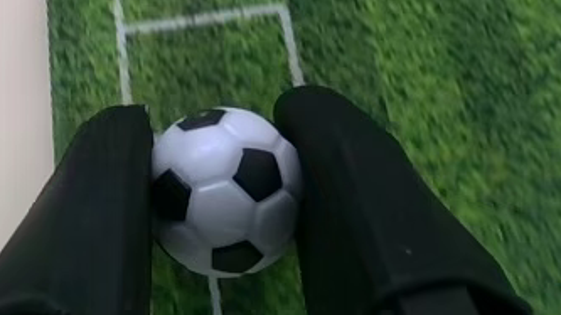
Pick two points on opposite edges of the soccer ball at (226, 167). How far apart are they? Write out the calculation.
Real span ≈ 2.2 cm
Edges: (226, 108), (226, 277)
Span in pixels = 277 - 108 = 169 px
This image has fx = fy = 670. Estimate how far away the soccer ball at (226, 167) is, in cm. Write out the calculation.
Distance = focal length · real span / span in pixels = 670 · 2.2 / 169 = 8.7 cm
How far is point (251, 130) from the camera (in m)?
0.084
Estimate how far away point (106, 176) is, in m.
0.077
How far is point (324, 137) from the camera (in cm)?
8.3
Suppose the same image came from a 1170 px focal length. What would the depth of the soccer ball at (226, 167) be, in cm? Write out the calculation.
Distance = focal length · real span / span in pixels = 1170 · 2.2 / 169 = 15.2 cm
